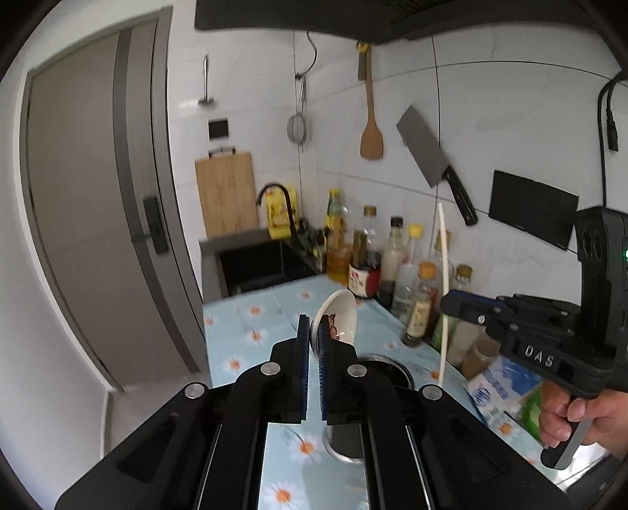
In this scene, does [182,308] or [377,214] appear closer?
[377,214]

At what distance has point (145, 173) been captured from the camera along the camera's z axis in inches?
32.80

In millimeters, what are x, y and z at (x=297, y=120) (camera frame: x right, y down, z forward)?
(-77, -600, 899)

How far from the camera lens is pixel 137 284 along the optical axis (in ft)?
3.297

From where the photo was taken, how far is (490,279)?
1.276 feet

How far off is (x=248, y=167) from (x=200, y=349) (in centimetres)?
109.6

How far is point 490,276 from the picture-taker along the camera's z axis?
0.389 metres

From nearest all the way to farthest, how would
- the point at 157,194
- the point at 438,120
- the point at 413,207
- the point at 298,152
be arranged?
the point at 438,120 → the point at 413,207 → the point at 157,194 → the point at 298,152

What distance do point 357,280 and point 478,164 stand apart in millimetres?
434

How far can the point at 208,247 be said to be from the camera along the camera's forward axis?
1059mm

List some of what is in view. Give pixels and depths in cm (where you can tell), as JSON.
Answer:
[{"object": "sink", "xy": [267, 267], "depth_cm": 116.3}, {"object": "daisy tablecloth", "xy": [255, 326], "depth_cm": 60.0}, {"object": "white ceramic spoon", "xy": [340, 320], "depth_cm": 16.2}, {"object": "black utensil cup", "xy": [387, 371]}, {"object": "cleaver", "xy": [432, 157], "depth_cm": 43.9}, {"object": "salt bag", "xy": [499, 392], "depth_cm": 30.8}]

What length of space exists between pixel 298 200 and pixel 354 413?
46.57 inches

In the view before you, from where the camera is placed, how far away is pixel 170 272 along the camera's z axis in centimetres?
106.4

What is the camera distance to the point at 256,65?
815mm

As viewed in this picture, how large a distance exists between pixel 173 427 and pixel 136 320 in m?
1.428

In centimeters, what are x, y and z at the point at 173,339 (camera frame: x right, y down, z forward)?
(-84.2, 45.6, 121.3)

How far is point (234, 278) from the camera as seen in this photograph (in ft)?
3.635

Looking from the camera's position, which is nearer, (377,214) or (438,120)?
(438,120)
